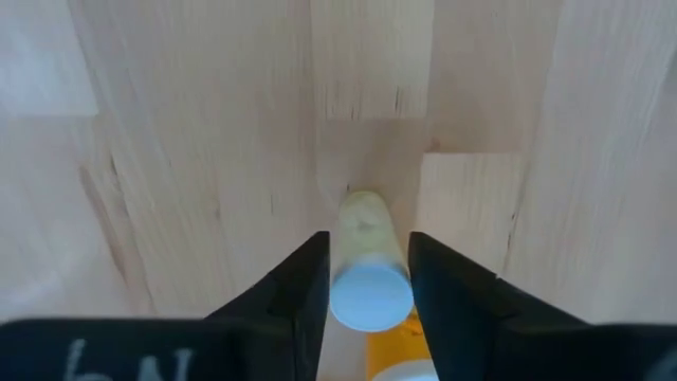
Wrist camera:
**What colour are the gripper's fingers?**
Black

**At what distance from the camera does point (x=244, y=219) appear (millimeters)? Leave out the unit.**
163

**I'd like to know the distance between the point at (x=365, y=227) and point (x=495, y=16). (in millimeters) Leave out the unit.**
93

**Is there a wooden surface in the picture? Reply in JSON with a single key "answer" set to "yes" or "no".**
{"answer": "yes"}

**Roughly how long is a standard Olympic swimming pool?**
50 metres

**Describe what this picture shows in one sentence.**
Seen from above, a dark two-fingered gripper is positioned around a pale yellowish cylindrical object with a light blue-white round end, with an orange object with a white end just below it, on a light wooden surface.

